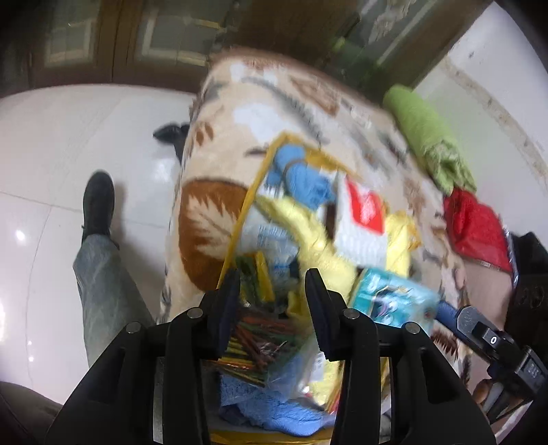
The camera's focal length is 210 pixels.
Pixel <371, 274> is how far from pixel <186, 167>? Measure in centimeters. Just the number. 23.6
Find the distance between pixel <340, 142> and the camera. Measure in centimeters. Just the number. 36.3
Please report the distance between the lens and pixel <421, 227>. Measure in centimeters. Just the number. 41.1
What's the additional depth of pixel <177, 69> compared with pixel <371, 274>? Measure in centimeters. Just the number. 63.8
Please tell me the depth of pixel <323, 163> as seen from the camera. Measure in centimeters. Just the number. 25.0
